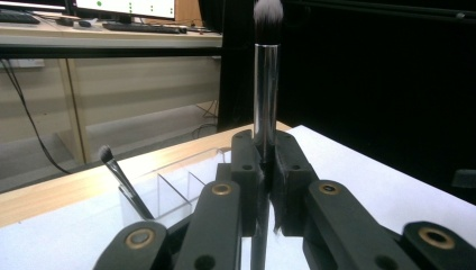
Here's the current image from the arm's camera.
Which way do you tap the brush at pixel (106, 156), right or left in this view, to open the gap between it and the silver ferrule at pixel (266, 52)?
left
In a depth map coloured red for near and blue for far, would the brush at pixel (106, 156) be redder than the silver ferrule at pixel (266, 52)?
no
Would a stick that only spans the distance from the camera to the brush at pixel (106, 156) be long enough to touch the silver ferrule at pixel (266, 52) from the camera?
yes
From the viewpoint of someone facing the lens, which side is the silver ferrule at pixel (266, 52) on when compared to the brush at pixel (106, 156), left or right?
left
